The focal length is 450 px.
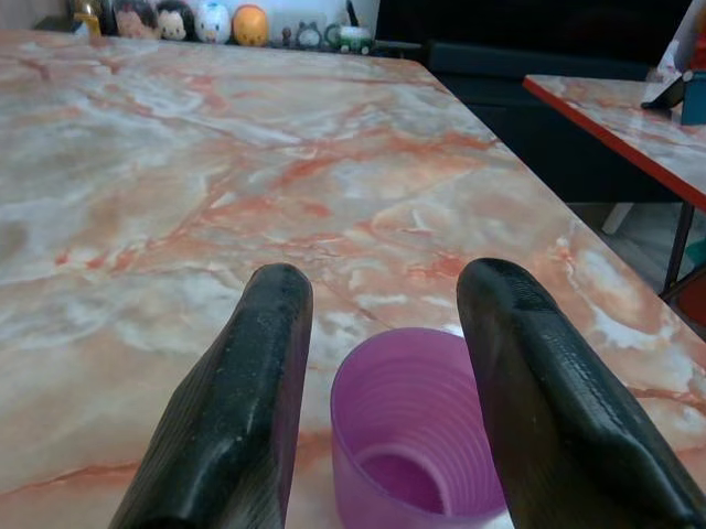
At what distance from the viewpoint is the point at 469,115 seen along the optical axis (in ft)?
2.097

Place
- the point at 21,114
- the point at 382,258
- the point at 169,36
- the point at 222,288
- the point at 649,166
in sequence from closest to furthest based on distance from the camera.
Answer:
1. the point at 222,288
2. the point at 382,258
3. the point at 21,114
4. the point at 649,166
5. the point at 169,36

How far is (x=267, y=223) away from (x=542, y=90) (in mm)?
680

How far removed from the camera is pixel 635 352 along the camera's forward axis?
307 mm

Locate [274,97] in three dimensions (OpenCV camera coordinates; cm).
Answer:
(-10.9, -22.8, 60.0)

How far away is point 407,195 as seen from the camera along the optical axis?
436 mm

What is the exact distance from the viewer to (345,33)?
1.315 m

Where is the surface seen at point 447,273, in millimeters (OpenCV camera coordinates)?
(72, 6, 348)

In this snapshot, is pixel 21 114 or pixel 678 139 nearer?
pixel 21 114

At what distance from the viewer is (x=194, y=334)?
27.2 cm

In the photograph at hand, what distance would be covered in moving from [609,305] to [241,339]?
34.7 centimetres

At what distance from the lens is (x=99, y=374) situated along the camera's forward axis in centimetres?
24.3

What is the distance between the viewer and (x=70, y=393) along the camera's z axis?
0.232 metres

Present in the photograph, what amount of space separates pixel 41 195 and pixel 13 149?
0.324 feet

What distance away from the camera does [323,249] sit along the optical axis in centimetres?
35.3

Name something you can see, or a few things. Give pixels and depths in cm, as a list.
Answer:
- cup (414, 441): 22.1 cm

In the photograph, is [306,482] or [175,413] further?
[306,482]

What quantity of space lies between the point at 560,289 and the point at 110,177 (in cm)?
39.7
